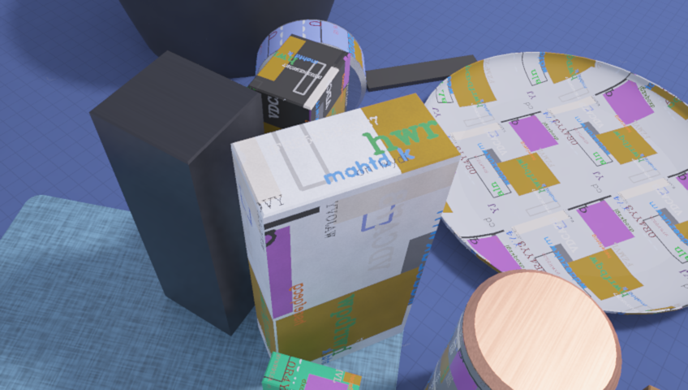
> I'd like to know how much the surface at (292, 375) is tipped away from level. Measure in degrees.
0
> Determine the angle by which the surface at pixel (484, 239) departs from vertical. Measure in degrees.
73
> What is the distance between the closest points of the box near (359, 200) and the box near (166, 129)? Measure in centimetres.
1.1
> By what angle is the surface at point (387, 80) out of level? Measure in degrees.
0
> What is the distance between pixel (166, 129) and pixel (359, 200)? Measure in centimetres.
8.4
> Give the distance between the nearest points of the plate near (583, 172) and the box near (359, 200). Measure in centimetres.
6.0
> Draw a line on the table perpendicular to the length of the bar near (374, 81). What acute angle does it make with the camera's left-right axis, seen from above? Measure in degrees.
69
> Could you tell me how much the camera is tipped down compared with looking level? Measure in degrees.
52
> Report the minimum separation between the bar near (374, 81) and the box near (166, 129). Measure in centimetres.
19.6
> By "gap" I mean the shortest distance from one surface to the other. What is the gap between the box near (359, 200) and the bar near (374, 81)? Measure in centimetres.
18.9
